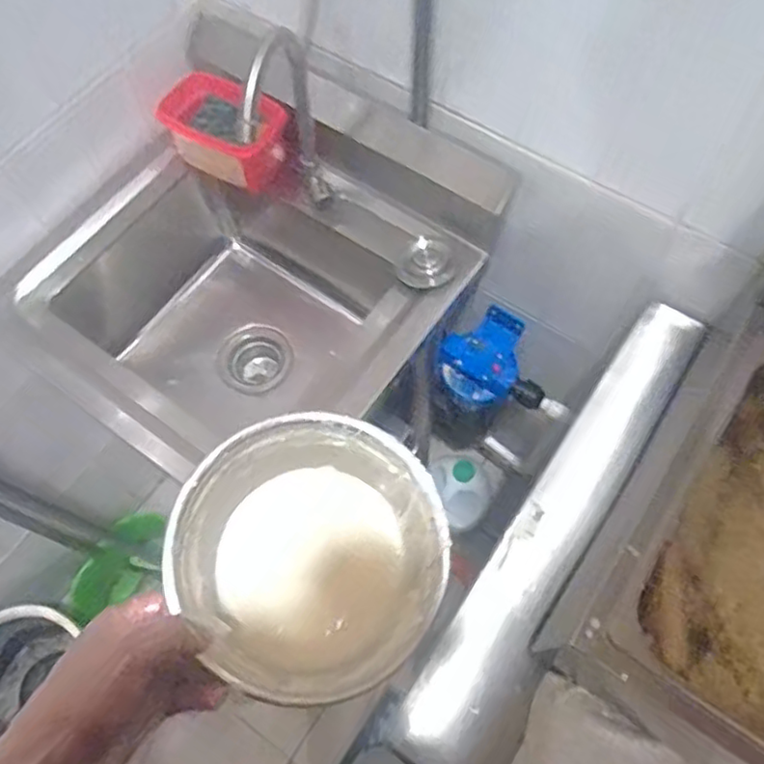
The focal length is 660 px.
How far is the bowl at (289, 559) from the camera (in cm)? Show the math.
Opposite edges: (307, 411), (305, 707)
True span ≈ 22.4 cm
Apparent span = √((307 - 305)² + (707 - 411)²) = 296 px
Distance from the camera = focal length × true span / apparent span = 660 × 22.4 / 296 = 49.9 cm
